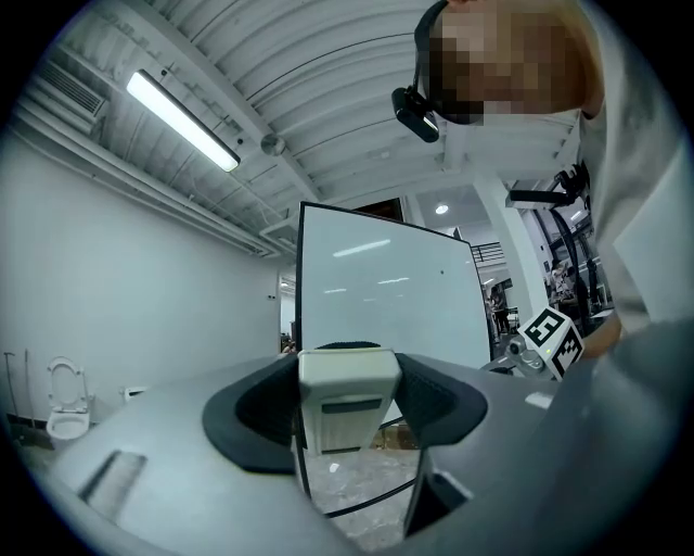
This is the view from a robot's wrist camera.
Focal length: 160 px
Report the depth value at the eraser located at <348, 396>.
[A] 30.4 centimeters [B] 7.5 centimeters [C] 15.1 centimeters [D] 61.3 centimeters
[B] 7.5 centimeters

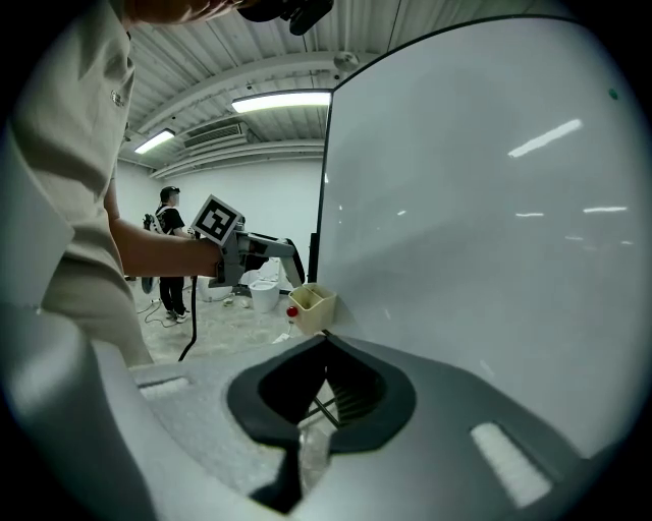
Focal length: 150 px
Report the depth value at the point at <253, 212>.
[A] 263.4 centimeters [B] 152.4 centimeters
[A] 263.4 centimeters

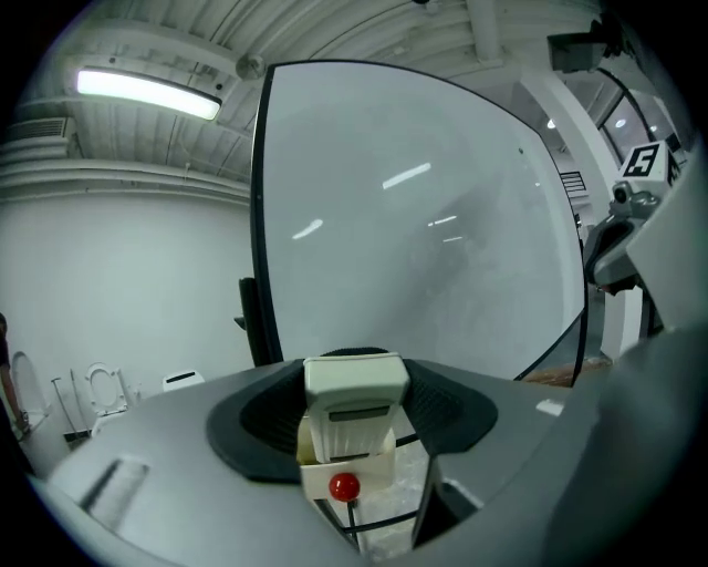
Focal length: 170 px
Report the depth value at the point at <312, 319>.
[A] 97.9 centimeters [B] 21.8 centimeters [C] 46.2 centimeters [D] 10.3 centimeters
[B] 21.8 centimeters

